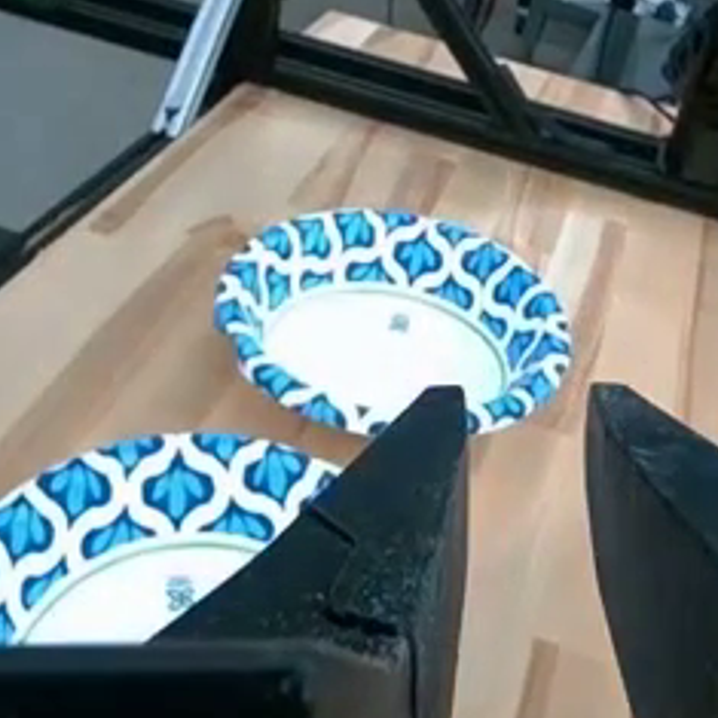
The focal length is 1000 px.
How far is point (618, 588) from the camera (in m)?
0.091
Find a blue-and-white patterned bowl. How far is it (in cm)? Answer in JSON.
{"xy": [380, 304], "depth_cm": 58.4}
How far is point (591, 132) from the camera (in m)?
0.794
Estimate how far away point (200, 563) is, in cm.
41.1
